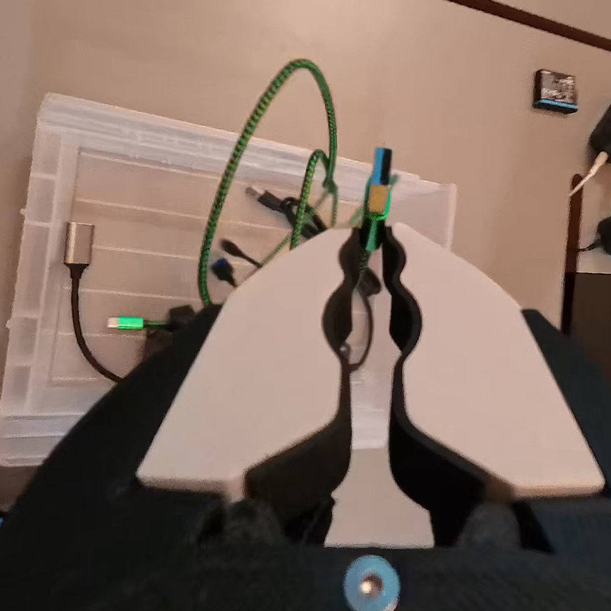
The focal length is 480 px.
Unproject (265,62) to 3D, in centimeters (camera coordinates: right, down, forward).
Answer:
(-3.0, -21.4, 40.7)

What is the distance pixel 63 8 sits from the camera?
0.365 meters

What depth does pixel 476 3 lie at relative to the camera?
47.1 centimetres

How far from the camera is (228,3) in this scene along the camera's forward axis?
1.284 ft

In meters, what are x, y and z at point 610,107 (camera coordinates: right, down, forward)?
(0.375, -0.243, 0.510)

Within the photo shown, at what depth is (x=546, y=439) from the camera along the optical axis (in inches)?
2.71

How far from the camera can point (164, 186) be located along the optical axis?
1.319ft

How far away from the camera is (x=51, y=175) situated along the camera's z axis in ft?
1.112

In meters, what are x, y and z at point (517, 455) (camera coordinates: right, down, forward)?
(0.031, 0.021, 0.067)

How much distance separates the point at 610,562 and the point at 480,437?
2.1 cm

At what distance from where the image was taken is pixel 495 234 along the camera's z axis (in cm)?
49.7

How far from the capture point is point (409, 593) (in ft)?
0.173

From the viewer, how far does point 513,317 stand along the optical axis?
0.090m
